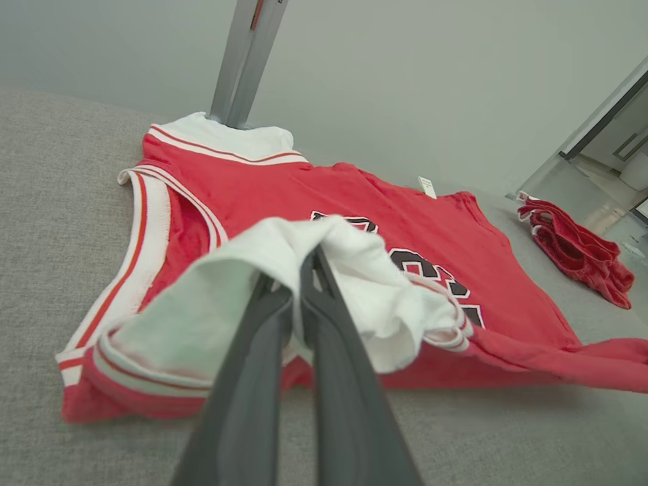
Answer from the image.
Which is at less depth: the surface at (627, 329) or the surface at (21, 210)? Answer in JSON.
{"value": "surface at (21, 210)"}
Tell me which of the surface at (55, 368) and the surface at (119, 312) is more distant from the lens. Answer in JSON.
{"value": "surface at (119, 312)"}
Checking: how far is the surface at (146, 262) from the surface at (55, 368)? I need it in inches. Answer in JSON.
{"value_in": 2.7}
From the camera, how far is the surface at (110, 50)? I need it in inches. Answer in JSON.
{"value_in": 19.5}
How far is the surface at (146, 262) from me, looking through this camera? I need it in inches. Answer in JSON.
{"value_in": 7.3}
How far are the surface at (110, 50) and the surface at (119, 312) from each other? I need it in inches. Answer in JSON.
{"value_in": 21.8}
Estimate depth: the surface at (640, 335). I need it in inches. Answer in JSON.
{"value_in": 18.7}
